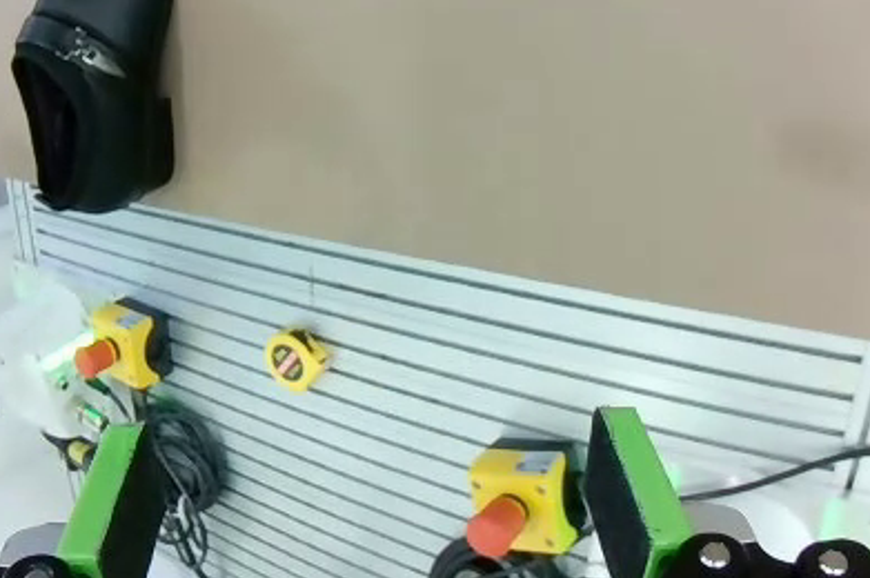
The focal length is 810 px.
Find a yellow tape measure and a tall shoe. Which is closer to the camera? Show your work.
Yellow tape measure: pixel (299, 354), depth ≈ 75.0 cm
Tall shoe: pixel (96, 30), depth ≈ 51.5 cm
Comparison: 51.5 < 75.0
Closer to the camera: tall shoe
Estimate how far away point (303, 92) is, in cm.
51.0
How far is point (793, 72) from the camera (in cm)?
33.7
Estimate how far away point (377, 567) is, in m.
0.807
